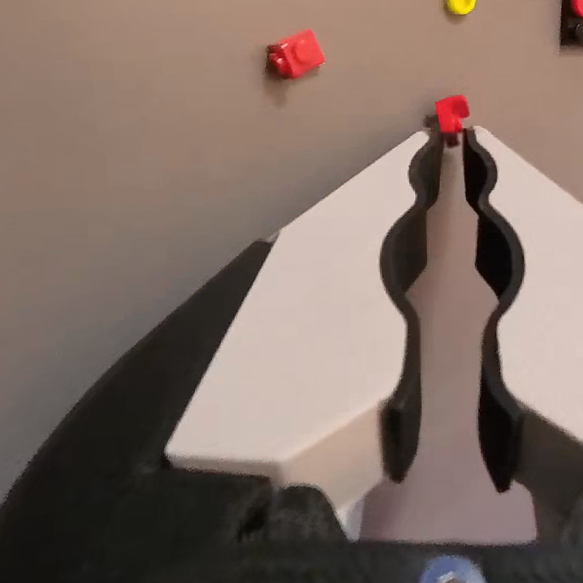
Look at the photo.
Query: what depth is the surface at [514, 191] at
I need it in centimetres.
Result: ~9.9 cm.
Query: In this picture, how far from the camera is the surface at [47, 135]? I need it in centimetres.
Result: ~12.2 cm.
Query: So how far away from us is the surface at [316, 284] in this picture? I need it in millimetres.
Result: ~90 mm.
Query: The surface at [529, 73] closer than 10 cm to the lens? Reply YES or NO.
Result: NO.
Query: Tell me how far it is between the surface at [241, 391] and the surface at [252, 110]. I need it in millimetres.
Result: ~73 mm.
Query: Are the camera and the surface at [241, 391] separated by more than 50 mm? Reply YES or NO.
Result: YES.
